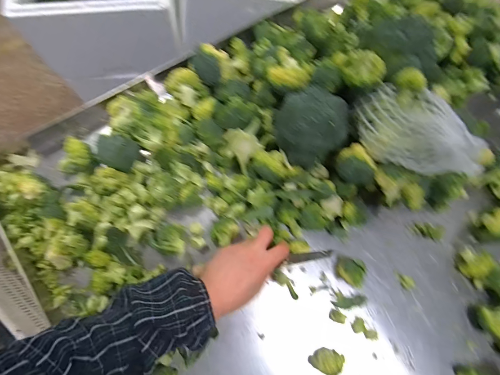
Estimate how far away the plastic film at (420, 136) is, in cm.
37.3
